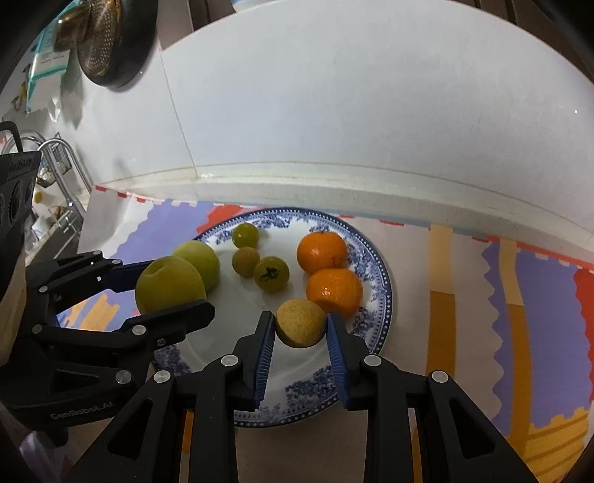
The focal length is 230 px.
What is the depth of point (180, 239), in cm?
27.1
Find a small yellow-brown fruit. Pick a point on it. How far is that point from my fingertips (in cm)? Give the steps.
Where the fingertips would meet: pixel (302, 318), depth ≈ 12.9 cm
Small yellow-brown fruit: pixel (300, 322), depth ≈ 10.9 cm
Ahead = object depth - fingertip depth = 10.9 - 12.9 = -2.0 cm
Right of the fingertips ≈ -0.1 cm
Down from the fingertips ≈ -0.4 cm
Total distance = √(ahead² + right² + down²) = √((-2.0)² + (-0.1)² + (-0.4)²) = 2.0 cm
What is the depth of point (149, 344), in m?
0.083
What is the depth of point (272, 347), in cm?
10.6
